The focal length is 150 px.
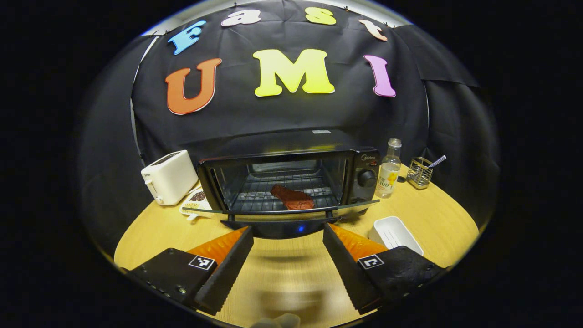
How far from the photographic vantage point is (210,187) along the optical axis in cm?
24.2

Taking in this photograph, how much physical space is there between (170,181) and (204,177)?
251 mm

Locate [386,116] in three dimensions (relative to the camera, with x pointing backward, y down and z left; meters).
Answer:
(-0.560, -0.280, -0.475)

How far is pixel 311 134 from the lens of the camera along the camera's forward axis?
1.150ft

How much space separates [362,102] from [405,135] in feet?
1.14

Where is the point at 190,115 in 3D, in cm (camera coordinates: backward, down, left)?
(-48.0, -25.4, 42.8)

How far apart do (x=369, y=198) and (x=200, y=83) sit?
0.75 metres

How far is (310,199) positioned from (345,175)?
8.9 cm

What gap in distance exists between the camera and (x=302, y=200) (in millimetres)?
281

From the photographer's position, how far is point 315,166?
44.5 centimetres

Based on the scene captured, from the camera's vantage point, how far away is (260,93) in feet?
1.64

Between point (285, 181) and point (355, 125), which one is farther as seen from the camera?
point (355, 125)

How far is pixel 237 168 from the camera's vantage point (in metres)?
0.35

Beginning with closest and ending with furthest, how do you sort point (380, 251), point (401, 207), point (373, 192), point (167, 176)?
point (380, 251), point (373, 192), point (401, 207), point (167, 176)

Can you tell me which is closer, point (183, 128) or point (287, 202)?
point (287, 202)

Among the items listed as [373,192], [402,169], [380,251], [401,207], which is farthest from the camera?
[402,169]

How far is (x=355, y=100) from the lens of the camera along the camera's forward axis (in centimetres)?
53.0

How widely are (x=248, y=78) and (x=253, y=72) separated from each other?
0.126ft

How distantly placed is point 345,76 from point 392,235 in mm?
680

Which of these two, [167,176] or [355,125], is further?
[355,125]

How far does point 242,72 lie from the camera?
45.9 cm

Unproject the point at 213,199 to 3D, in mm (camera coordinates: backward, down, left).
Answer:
(-255, 73, 151)

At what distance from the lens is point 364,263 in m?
0.06
